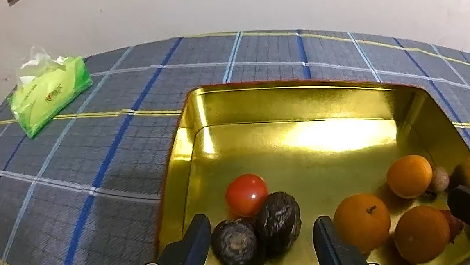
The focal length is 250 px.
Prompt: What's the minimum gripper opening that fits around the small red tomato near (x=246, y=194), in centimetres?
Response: around 3.0 cm

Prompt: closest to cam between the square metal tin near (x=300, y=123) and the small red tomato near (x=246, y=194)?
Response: the small red tomato

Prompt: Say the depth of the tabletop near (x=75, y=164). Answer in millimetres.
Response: around 217 mm

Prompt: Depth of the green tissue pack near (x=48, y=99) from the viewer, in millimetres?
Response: around 254 mm

